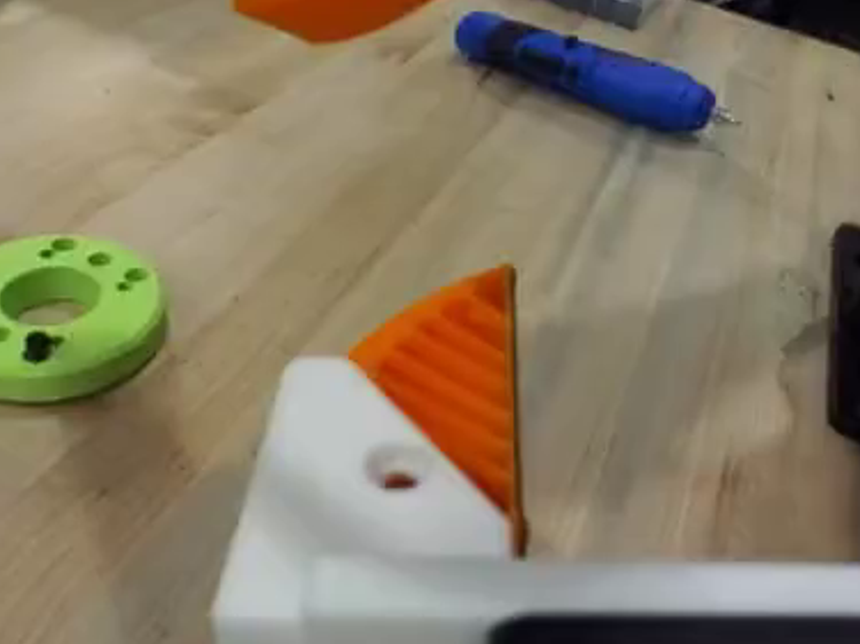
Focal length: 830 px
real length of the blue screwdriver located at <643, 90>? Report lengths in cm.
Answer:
23.6 cm
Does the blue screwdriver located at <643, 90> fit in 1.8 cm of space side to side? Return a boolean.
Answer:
false
